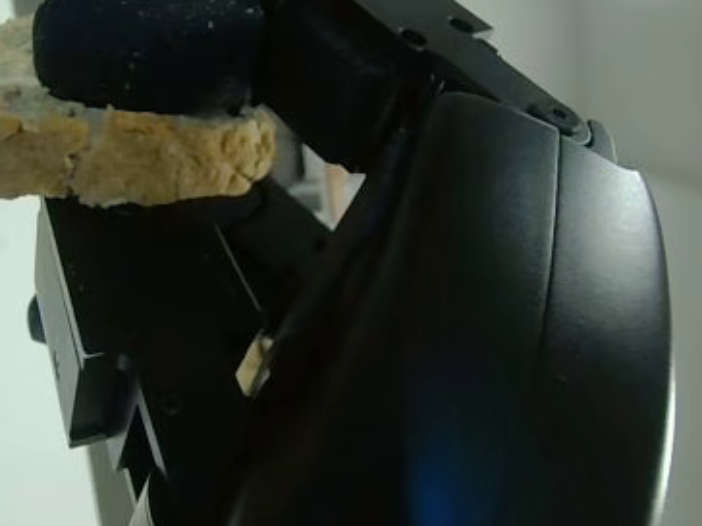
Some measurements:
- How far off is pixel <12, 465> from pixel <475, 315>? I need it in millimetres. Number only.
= 609
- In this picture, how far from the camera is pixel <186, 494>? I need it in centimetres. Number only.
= 6.7
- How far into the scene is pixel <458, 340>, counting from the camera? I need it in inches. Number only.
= 2.4
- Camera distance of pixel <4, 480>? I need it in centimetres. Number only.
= 52.1
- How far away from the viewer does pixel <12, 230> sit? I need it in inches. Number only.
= 21.5
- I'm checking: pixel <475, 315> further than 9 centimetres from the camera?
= nope
